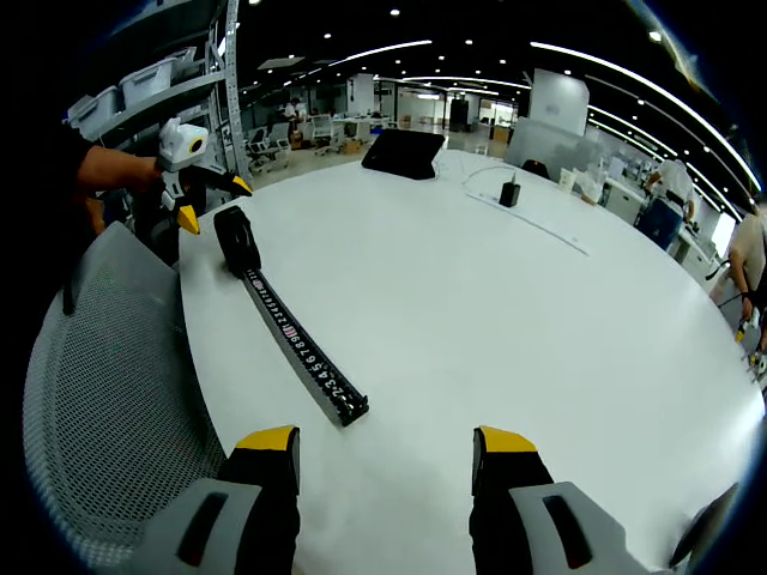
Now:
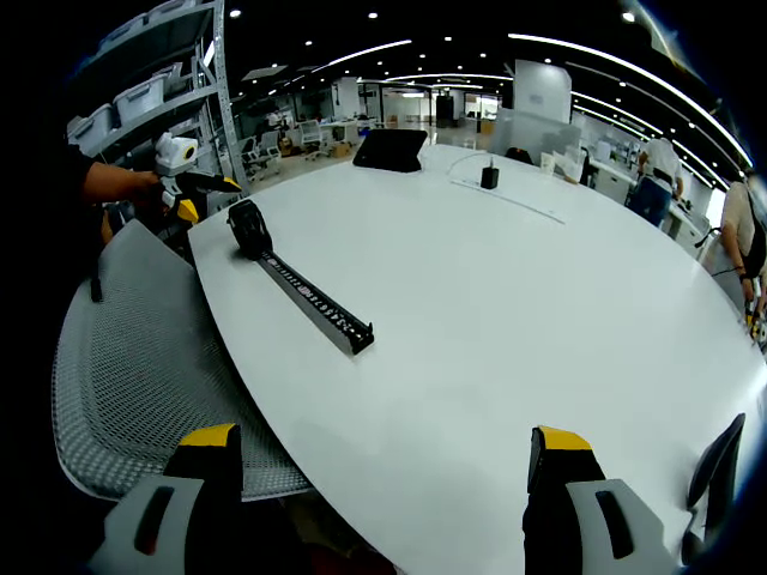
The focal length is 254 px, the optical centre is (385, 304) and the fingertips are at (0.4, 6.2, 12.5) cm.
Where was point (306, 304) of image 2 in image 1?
[290, 351]
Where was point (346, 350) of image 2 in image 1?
[335, 420]
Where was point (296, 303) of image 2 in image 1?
[280, 345]
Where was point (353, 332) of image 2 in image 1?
[344, 401]
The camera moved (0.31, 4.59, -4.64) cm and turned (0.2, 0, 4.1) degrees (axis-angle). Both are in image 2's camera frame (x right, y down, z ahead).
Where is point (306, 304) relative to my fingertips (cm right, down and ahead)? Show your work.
In image 1: (290, 351)
Lens distortion: small
With the camera's turn undone = (290, 351) rotated by (-0.2, 0, -4.1) degrees = (294, 359)
Disparity in y = 359 - 304 = 55 px
Pixels from centre = 359 - 304 = 55 px
Depth = (focal length * move down - pixels from centre * move ahead) / disparity = (254 * 4.59 - 55 * (-4.64)) / 55 = (1165.86 - (-255.2)) / 55 = 1421.06 / 55 = 25.8 cm
Right of the camera ~ -8.3 cm
Down from the camera ~ 0.1 cm
From the fingertips = (right, down, depth) - fingertips = (-8.3, 0.1, 25.8) - (0.4, 6.2, 12.5) = (-8.7, -6.1, 13.3) cm
Between the fingers? no
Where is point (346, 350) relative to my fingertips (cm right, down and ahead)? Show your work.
In image 1: (335, 420)
Lens distortion: too large to triangulate
Estimated depth ~ 21.5 cm
Right of the camera = (x - centre x) * depth / focal length = (346 - 385) * 21.5 / 254 = -3.3 cm
Down from the camera = (y - centre y) * depth / focal length = (350 - 304) * 21.5 / 254 = 3.9 cm
From the fingertips = (right, down, depth) - fingertips = (-3.3, 3.9, 21.5) - (0.4, 6.2, 12.5) = (-3.7, -2.3, 9.0) cm
Between the fingers? no
